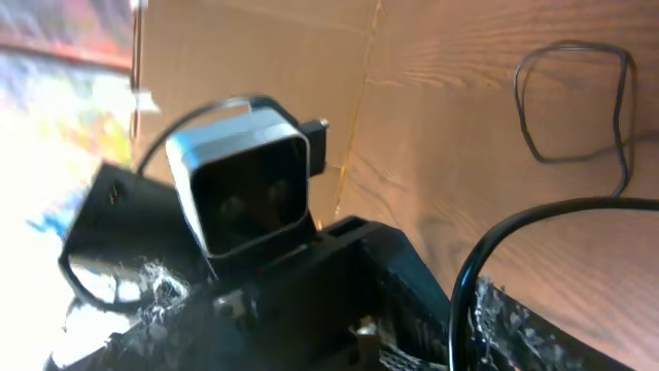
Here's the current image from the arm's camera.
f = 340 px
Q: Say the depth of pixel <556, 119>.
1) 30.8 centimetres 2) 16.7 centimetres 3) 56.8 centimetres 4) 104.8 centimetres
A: 1
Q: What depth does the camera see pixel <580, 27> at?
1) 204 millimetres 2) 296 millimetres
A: 2
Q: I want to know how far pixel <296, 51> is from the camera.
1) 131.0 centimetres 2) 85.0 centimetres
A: 2
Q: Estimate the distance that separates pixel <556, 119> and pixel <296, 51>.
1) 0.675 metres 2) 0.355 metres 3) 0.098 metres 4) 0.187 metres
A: 1
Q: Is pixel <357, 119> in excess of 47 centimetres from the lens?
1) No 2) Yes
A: 2
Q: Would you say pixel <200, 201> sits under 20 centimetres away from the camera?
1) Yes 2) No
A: 1
